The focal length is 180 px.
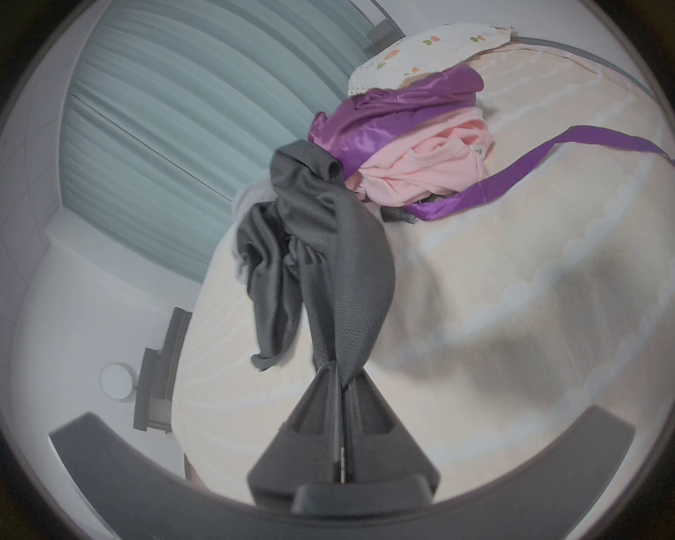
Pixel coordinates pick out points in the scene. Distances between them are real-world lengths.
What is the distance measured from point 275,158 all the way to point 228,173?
1406 mm

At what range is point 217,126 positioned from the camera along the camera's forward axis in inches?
36.81

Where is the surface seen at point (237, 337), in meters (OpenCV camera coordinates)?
(-0.208, 0.140, 0.339)

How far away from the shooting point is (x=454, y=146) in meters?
0.120

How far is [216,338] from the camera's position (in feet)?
1.432

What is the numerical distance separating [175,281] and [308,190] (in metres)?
2.901

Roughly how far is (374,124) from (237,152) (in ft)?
4.750

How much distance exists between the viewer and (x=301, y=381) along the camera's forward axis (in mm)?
181

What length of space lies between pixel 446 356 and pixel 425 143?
182mm

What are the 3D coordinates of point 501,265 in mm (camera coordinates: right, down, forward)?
(115, -3, 101)

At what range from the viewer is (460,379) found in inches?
3.61

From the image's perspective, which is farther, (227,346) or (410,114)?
(227,346)

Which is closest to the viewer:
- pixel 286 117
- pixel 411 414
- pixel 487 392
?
pixel 487 392

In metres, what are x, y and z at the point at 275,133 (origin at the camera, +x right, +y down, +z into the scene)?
(-0.439, -0.972, 1.072)

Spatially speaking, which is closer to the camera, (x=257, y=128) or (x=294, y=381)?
(x=294, y=381)

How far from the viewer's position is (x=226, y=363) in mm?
332

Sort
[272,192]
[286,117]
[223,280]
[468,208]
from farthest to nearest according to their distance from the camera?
[286,117] → [223,280] → [272,192] → [468,208]

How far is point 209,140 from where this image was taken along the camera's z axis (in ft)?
3.269

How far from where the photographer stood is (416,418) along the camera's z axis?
9.7 cm

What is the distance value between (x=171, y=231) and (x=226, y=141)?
49.59 inches

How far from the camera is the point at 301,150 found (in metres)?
0.230

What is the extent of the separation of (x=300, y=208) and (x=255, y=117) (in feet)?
4.376

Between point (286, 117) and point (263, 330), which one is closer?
point (263, 330)
